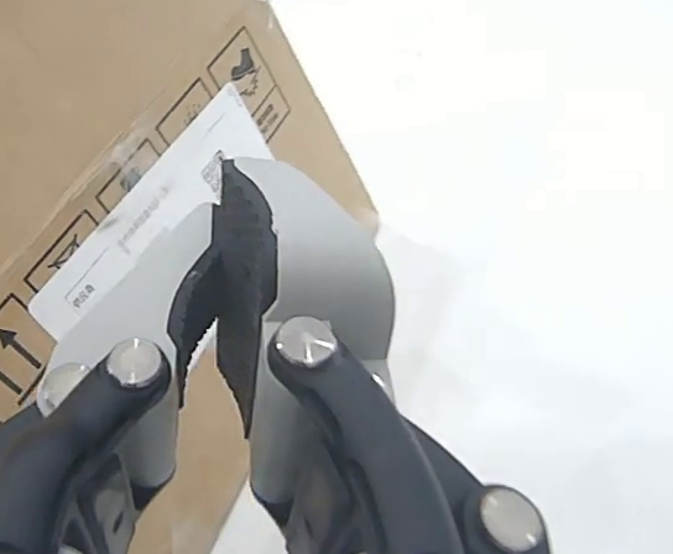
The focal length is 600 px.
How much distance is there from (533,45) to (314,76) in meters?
0.18

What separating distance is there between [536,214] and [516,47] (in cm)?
16.3

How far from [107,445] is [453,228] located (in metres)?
0.28

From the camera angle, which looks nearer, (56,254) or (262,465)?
(262,465)

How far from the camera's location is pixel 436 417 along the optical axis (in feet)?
0.88

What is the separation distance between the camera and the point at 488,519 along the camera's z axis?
0.08 meters

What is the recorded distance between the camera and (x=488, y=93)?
40.1 cm

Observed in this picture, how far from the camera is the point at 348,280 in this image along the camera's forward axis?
0.10 meters

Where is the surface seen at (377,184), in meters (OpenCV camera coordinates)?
(0.023, -0.055, 0.383)

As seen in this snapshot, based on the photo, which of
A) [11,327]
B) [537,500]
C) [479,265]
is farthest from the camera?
[479,265]

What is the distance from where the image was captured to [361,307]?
100 mm

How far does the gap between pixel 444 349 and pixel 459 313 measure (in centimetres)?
2.1

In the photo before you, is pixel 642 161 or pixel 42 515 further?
pixel 642 161

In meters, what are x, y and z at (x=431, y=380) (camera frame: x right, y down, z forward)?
(0.040, 0.048, 0.281)

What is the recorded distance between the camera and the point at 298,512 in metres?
0.09

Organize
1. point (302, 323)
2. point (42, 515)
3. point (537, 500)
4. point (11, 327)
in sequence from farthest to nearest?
point (537, 500) > point (11, 327) > point (302, 323) > point (42, 515)

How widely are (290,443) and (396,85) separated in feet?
1.32

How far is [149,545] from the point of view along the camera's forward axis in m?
0.24

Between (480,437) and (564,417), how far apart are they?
1.29 inches

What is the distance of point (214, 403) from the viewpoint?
0.25 metres

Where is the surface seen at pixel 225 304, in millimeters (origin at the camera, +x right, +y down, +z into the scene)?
(-22, 6, 113)

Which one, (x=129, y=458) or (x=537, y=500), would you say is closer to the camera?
(x=129, y=458)

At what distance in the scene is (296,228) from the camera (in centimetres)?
10.2
